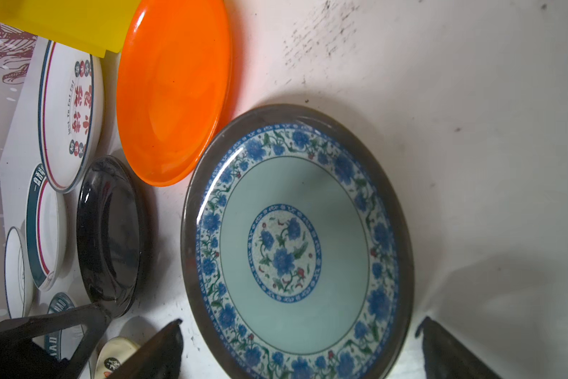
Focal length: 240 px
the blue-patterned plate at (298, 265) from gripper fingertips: 4.4 centimeters
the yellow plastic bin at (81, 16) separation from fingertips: 30.4 centimeters
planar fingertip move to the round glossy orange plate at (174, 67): 10.5 centimeters left, then 8.6 centimeters up
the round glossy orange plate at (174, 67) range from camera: 20.1 centimeters
